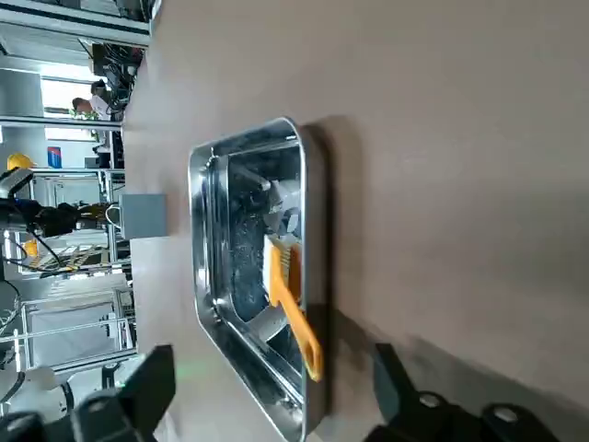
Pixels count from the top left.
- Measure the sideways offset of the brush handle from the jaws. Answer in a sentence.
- For the fingers to line up with the brush handle, the hand should shift 0.6 inches right.
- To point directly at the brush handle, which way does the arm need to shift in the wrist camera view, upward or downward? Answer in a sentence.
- For pointing at the brush handle, the required shift in the wrist image is down.
